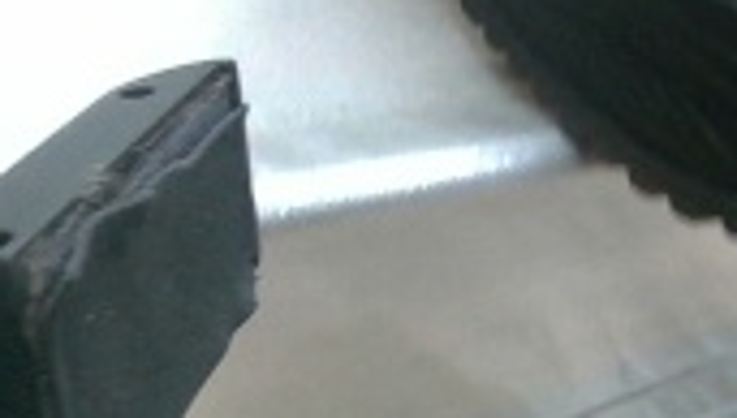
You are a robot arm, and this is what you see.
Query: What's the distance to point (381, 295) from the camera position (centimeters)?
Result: 38.8 cm
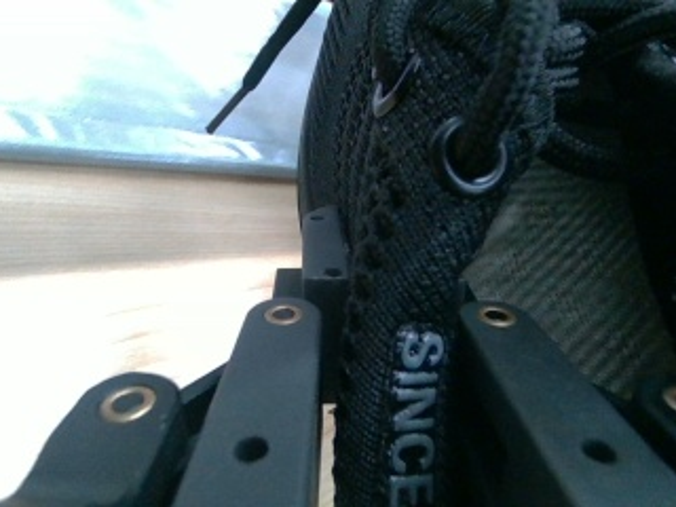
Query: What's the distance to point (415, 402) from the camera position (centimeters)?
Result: 7.1 cm
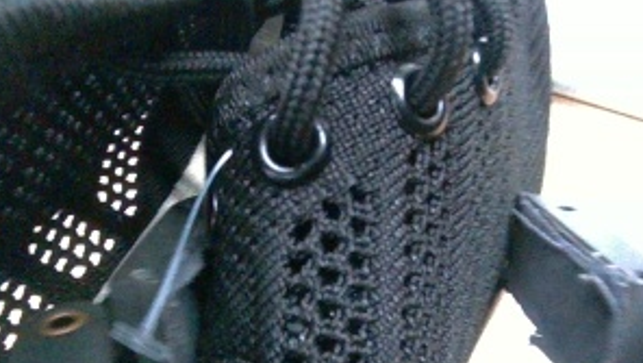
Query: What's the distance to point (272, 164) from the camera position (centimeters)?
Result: 6.3 cm
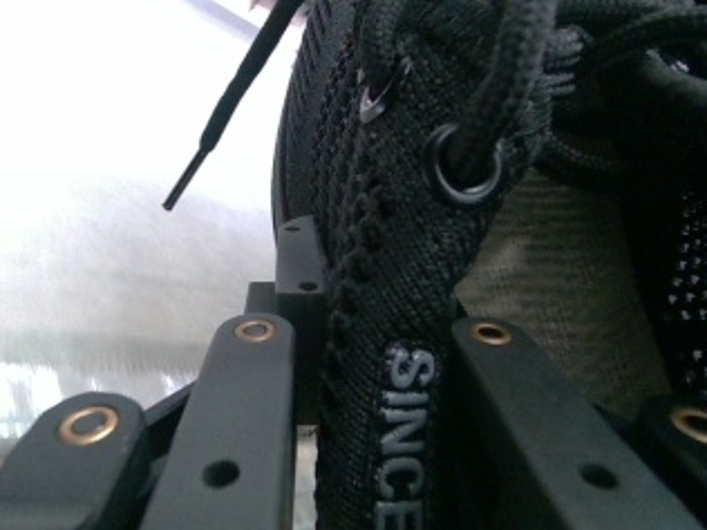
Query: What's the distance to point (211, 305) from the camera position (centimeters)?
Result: 42.6 cm
